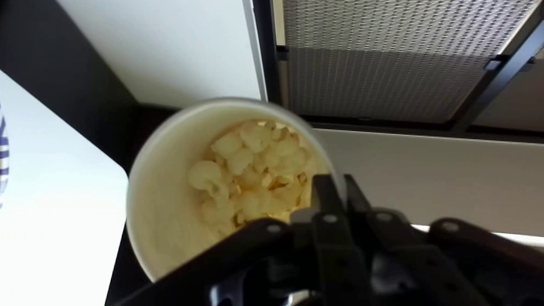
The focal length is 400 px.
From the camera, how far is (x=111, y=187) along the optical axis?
41.9 cm

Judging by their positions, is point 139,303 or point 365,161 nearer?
point 139,303

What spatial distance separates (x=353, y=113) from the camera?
1.028m

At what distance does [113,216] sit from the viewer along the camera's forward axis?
1.401 feet

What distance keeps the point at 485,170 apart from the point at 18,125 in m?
1.047

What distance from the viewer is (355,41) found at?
769mm

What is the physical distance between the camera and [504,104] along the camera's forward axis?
0.932 metres

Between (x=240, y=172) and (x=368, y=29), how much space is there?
24.11 inches

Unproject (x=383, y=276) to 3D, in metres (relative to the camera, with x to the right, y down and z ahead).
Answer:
(0.031, 0.034, 0.110)

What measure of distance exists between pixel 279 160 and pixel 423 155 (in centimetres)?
94.5

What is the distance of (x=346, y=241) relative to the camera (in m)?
0.108

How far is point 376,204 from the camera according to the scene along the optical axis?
3.354 ft

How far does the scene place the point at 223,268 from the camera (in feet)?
0.328

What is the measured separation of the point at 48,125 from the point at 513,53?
0.764 metres

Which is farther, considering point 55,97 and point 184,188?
point 55,97

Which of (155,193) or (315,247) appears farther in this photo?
(155,193)

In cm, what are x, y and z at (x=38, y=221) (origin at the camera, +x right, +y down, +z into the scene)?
(-19.0, 5.6, 31.8)

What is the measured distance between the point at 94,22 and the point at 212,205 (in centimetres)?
63.6

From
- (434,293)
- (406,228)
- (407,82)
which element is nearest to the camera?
(434,293)

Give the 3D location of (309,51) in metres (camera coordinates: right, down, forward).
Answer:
(0.075, -0.204, 0.812)

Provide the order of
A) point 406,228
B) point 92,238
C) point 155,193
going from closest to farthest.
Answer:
point 406,228
point 155,193
point 92,238

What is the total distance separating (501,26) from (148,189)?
0.716 metres

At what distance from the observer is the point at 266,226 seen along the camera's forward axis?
0.119m
